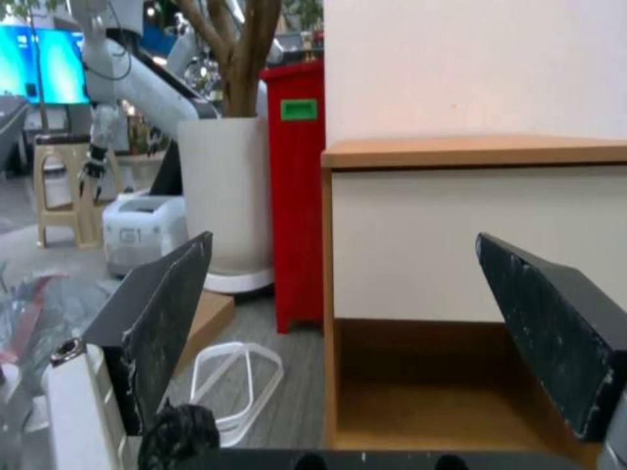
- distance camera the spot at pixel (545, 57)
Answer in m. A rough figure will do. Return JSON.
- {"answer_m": 0.62}
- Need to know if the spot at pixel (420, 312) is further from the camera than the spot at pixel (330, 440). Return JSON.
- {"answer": false}
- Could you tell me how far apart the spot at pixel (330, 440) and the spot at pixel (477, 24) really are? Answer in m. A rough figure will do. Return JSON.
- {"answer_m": 0.64}
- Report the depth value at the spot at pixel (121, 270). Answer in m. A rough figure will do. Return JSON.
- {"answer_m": 1.31}
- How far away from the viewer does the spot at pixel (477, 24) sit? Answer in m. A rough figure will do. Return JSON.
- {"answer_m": 0.63}
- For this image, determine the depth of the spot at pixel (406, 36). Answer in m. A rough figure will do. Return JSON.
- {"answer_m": 0.65}
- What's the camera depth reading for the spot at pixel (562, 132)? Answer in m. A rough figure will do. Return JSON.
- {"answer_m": 0.64}
